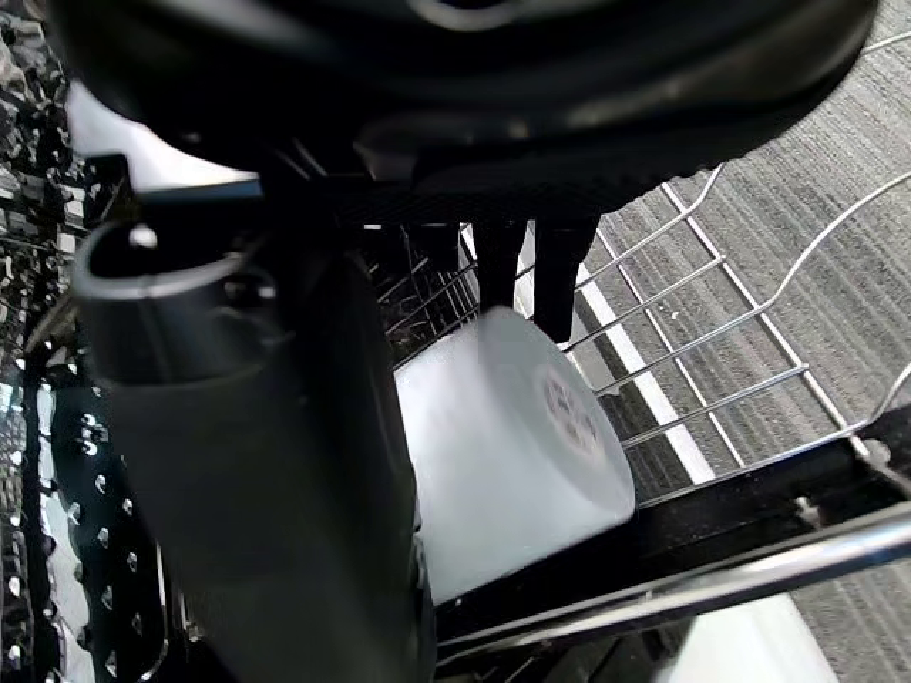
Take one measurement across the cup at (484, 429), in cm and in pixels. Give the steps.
Actual span ≈ 5.4 cm
Endpoints: (443, 337), (543, 558)
Span in pixels = sqrt((543 - 443)^2 + (558 - 337)^2) = 243 px
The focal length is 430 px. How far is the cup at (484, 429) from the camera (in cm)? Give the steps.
Depth = focal length * actual span / span in pixels = 430 * 5.4 / 243 = 9.6 cm
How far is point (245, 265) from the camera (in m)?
0.04
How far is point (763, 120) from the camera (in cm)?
4.7
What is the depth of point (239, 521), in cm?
4.9
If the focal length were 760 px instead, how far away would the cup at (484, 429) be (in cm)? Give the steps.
Depth = focal length * actual span / span in pixels = 760 * 5.4 / 243 = 16.9 cm
